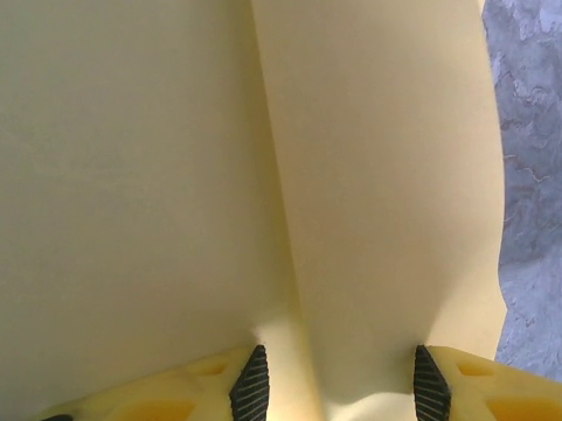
Is the paper seen at (173,209) positioned to the left or right of the gripper in this frame? Looks like left.
